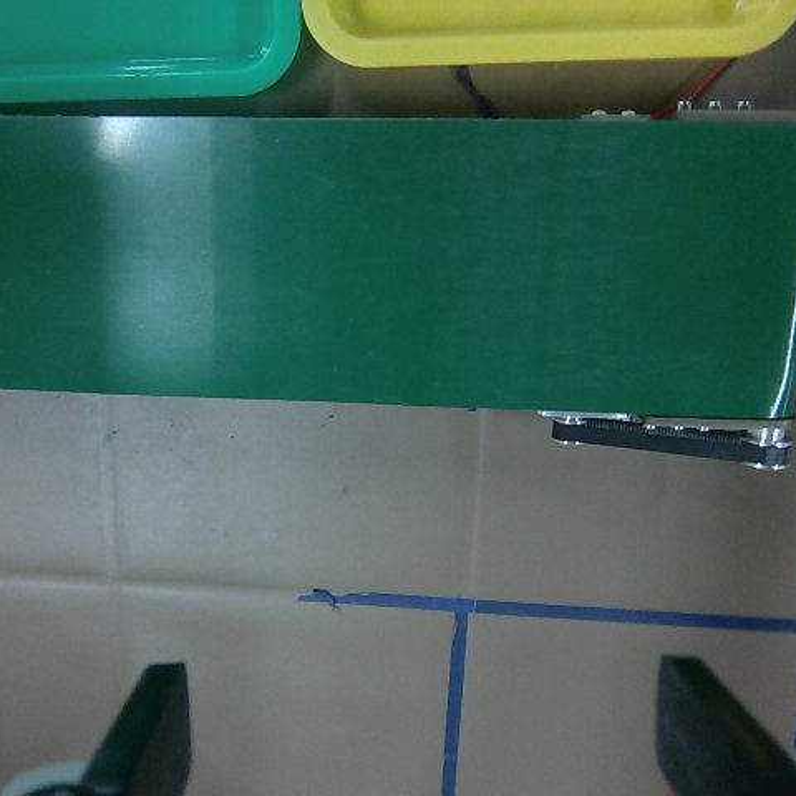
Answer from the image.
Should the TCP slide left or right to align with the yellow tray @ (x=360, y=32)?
left
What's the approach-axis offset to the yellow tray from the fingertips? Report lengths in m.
0.285 m
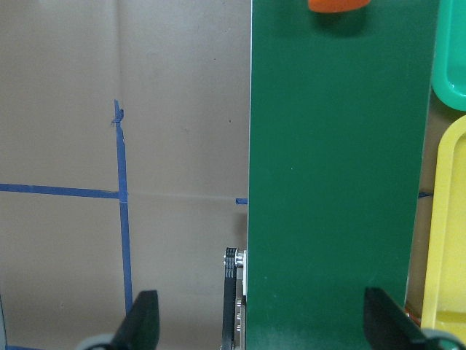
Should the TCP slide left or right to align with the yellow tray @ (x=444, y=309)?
right
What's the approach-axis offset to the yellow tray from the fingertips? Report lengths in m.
0.208 m
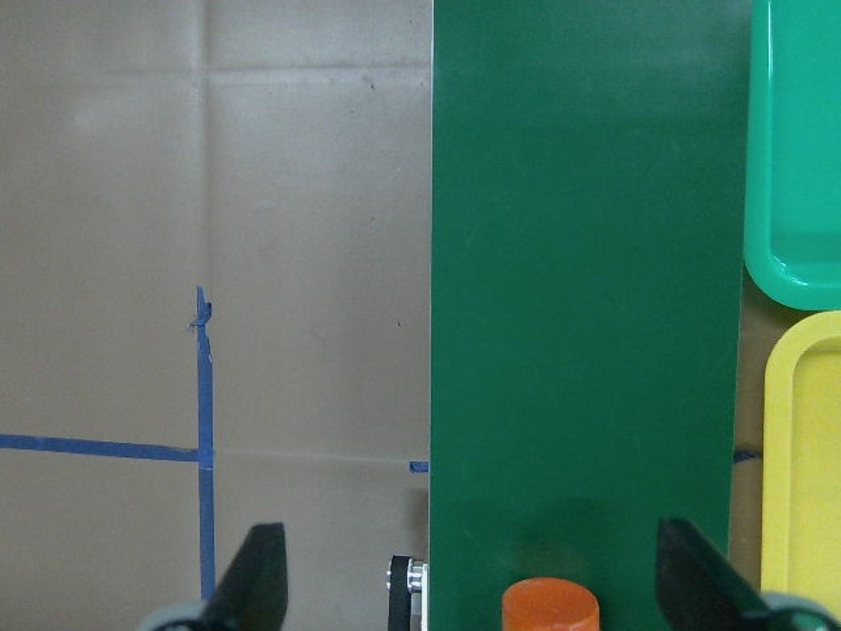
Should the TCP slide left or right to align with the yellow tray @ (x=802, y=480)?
right
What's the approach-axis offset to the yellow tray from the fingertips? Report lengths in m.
0.191 m
